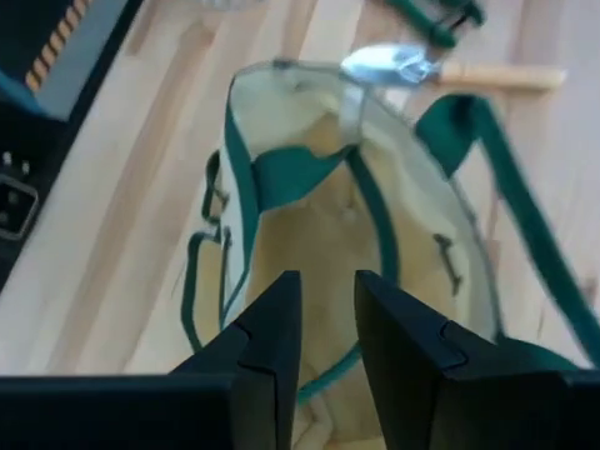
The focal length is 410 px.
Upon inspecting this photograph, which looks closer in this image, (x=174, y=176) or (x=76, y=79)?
(x=174, y=176)

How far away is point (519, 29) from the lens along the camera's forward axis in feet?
1.13

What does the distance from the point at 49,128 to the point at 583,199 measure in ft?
1.52

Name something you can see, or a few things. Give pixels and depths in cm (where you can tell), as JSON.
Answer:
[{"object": "trowel", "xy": [399, 65], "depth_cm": 34.6}, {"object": "open bag", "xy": [335, 238]}]

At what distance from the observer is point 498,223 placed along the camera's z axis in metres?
0.30

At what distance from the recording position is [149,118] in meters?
0.38

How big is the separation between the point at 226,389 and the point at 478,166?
1.056 ft

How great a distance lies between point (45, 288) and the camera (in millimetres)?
342

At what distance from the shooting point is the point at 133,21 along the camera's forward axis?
414mm

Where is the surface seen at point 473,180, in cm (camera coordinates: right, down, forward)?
(13.3, -3.4, 31.4)

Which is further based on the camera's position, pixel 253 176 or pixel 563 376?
pixel 253 176

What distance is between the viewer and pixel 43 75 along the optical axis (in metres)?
0.41

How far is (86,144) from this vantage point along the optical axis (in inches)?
14.90

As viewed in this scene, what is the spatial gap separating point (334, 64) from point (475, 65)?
11.8 centimetres

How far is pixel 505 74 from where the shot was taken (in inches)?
12.78

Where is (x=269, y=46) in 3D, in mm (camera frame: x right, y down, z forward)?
(-29, -166, 379)

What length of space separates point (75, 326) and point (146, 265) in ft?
0.25
